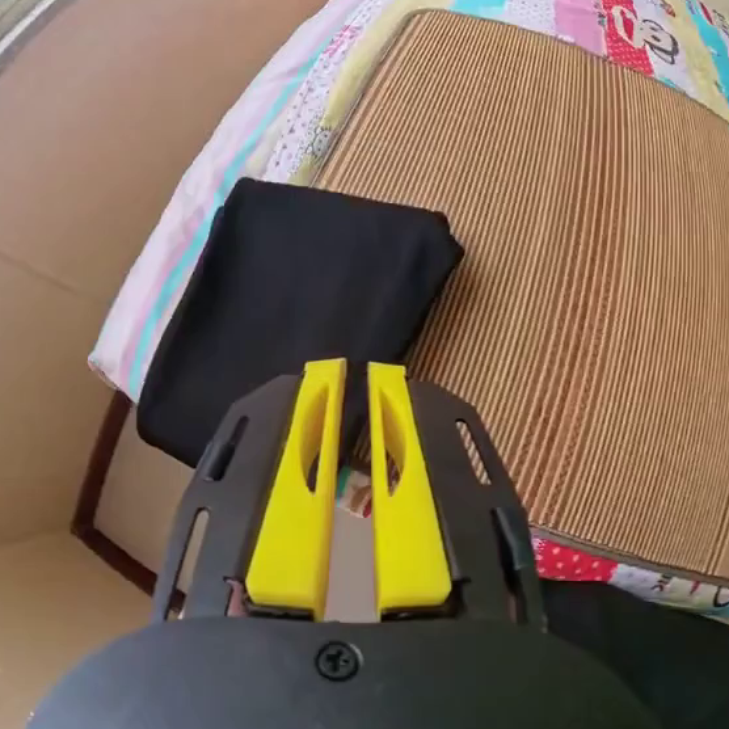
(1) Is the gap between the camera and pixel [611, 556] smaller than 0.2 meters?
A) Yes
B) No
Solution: B
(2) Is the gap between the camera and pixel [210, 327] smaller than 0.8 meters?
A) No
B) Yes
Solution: B
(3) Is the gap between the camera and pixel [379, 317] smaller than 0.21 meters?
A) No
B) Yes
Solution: A
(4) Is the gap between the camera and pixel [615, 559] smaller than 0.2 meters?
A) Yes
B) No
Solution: B
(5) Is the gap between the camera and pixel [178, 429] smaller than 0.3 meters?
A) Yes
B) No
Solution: B
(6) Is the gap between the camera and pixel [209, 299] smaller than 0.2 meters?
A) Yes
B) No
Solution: B
